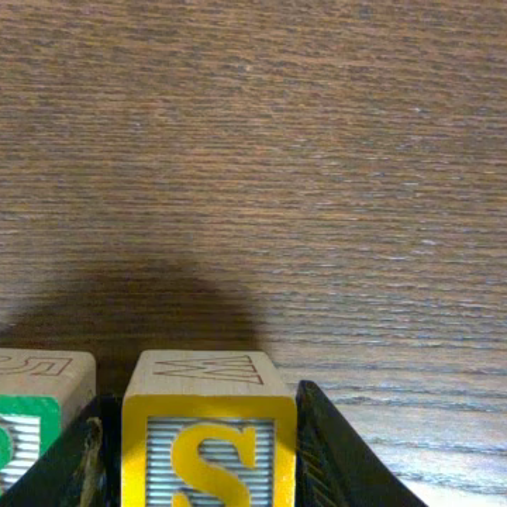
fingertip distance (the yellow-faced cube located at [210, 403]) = 1.9 cm
